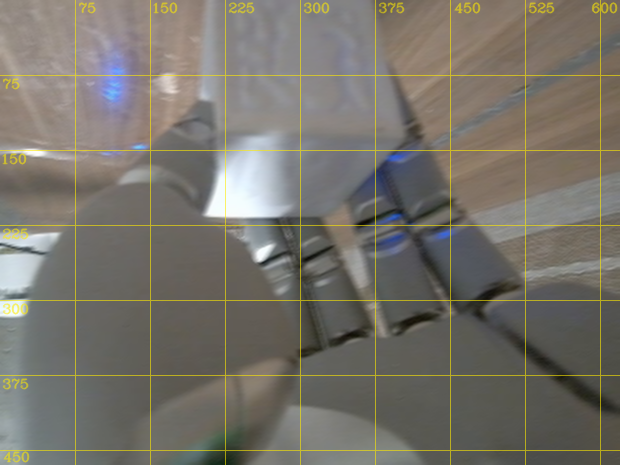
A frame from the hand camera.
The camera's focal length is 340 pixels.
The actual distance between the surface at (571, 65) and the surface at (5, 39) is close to 35.8 centimetres.
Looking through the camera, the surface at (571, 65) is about 26.9 centimetres away.
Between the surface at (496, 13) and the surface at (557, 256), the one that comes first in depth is the surface at (496, 13).
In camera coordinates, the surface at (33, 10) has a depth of 16.8 centimetres.
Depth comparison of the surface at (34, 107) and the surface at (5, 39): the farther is the surface at (34, 107).
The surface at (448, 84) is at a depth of 27.5 centimetres.
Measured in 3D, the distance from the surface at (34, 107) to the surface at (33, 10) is 10.1 centimetres.
